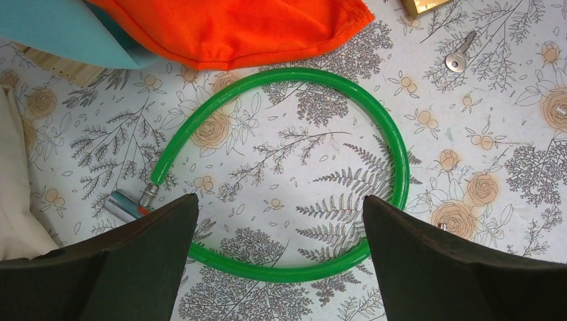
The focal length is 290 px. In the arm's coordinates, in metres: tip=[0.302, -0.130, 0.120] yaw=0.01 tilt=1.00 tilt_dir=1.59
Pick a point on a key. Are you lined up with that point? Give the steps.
Key: pixel (455, 60)
Spot straight below the gripper: (284, 200)
Offset right in the picture ~ 0.158 m
Offset up in the picture ~ 0.128 m
Picture right, in the arm's axes = (cos(yaw), sin(yaw)) = (cos(0.01), sin(0.01)) = (1.000, 0.010)
Picture up, in the arm's axes = (-sin(yaw), cos(yaw)) = (-0.010, 1.000)
Move = offset right * picture right + offset up * picture up = 0.158 * (1.000, 0.010) + 0.128 * (-0.010, 1.000) = (0.157, 0.130) m
New position = tip + move = (0.302, -0.130) + (0.157, 0.130) = (0.459, 0.000) m
Distance to move = sqrt(0.157**2 + 0.130**2) = 0.204 m
Lined up (within 0.02 m)? 0.204 >= 0.02, so no
